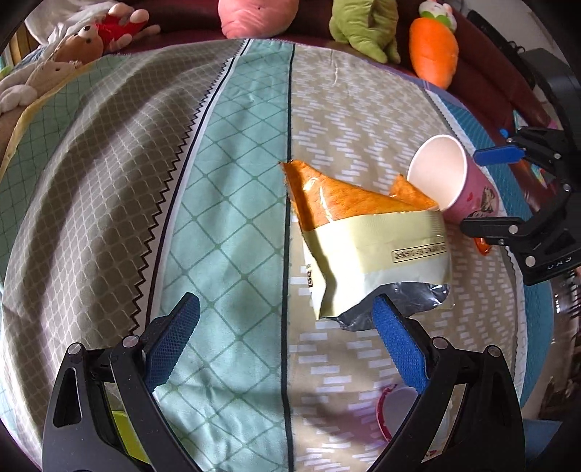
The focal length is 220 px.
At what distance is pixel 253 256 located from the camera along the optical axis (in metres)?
0.14

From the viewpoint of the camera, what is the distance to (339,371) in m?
0.11

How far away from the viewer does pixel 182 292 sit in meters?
0.12

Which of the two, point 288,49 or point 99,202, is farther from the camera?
point 288,49

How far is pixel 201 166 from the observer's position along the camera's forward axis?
0.528 feet

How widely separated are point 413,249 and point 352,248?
0.104 ft

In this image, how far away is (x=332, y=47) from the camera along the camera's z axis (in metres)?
0.48

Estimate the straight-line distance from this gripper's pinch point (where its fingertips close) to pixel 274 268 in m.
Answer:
0.02

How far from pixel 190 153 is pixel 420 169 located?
0.661 feet

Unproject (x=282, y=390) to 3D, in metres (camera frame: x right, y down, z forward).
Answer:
(-0.001, 0.086, 0.103)

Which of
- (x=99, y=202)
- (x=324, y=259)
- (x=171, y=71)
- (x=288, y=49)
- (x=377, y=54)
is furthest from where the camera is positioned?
(x=377, y=54)

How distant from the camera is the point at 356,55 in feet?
1.54

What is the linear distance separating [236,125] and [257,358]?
0.19 meters

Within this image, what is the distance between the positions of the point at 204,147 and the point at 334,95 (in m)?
0.18

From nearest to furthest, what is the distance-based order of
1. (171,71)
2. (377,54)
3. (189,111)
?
(189,111)
(171,71)
(377,54)

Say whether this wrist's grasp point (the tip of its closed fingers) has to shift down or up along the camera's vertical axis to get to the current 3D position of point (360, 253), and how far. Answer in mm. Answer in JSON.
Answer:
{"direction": "up", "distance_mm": 27}

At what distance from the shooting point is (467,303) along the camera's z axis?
0.14m

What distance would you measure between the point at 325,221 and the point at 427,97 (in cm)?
44.5

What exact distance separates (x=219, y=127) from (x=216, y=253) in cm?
12.1

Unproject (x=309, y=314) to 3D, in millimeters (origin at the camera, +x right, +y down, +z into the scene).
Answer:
(15, 47, 126)

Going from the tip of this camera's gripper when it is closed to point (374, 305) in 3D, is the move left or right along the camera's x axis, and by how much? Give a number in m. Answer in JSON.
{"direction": "right", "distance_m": 0.045}

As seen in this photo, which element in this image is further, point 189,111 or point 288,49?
point 288,49

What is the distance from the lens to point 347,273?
0.09 m

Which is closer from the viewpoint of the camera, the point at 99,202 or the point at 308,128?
the point at 99,202

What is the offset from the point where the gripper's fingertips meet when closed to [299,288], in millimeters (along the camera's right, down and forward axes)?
(9, -3, 3)

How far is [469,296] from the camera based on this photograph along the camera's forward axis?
0.15 metres

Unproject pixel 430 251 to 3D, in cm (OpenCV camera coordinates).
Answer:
(7.3, 0.8, 9.4)
